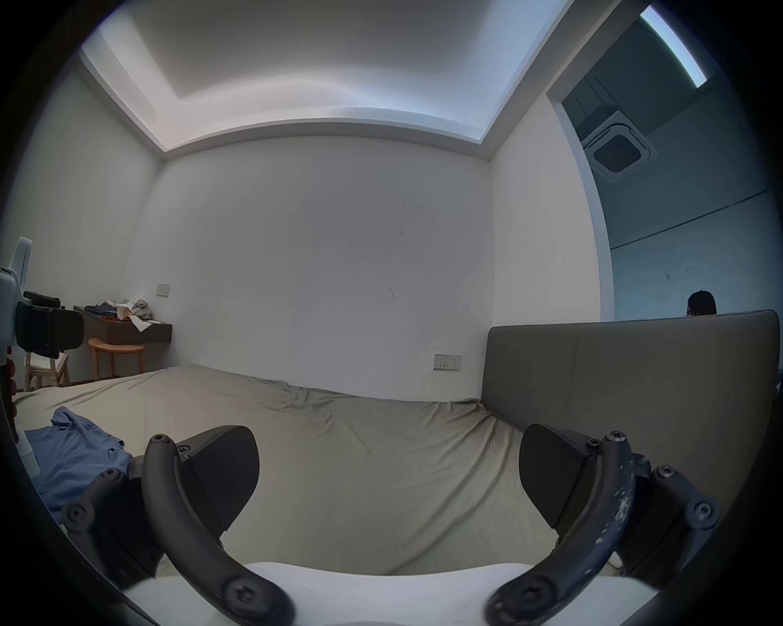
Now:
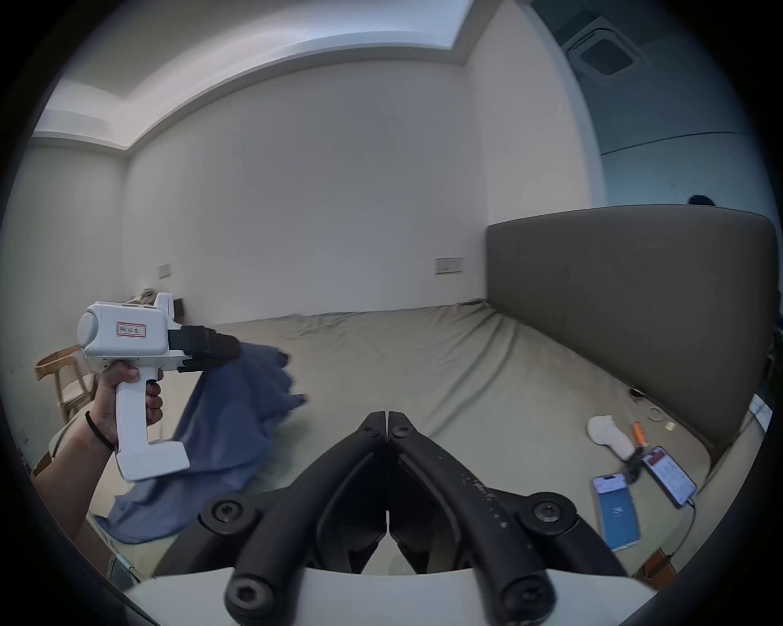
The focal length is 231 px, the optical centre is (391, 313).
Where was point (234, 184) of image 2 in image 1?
[253, 230]
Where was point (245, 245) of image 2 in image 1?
[247, 296]
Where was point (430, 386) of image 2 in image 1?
[419, 497]
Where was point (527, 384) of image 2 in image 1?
[521, 500]
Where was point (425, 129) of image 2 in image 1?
[446, 221]
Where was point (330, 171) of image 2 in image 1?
[348, 245]
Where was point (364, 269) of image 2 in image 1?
[362, 352]
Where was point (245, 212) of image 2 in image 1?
[256, 262]
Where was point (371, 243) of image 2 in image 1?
[374, 327]
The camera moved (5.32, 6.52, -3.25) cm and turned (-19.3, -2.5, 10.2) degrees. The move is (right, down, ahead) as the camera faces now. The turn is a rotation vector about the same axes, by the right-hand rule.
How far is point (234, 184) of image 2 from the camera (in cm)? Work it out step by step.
Match in image 1: (253, 230)
Lens distortion: too large to triangulate
Estimated depth ~ 118.0 cm
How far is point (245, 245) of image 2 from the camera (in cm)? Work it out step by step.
Match in image 1: (247, 296)
Lens distortion: too large to triangulate
Estimated depth ~ 129.8 cm
